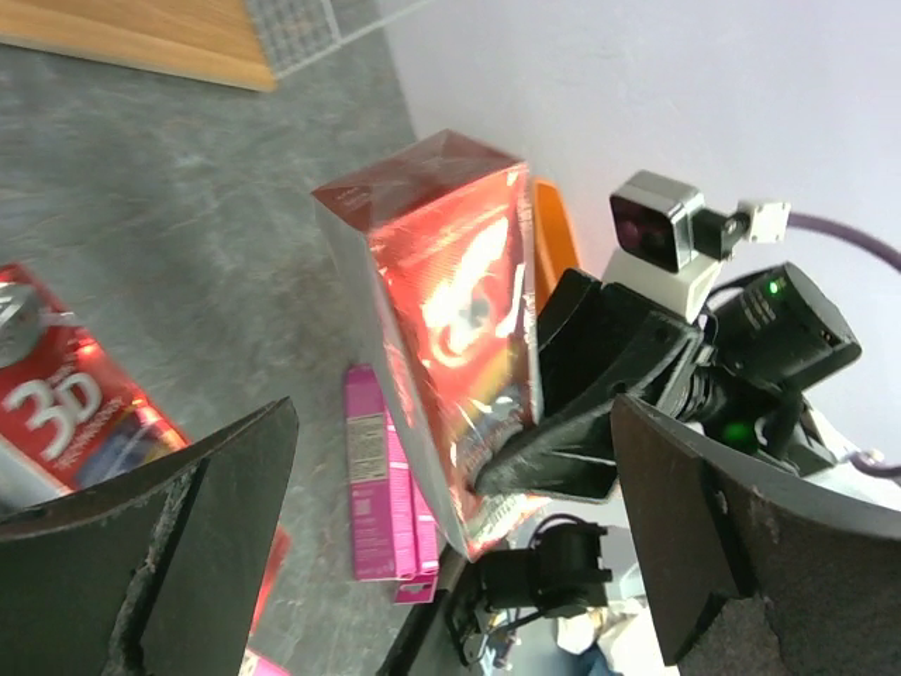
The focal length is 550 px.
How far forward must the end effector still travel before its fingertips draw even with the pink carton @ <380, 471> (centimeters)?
12.0 centimeters.

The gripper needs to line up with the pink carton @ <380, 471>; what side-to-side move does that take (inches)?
Left 2.4 inches.

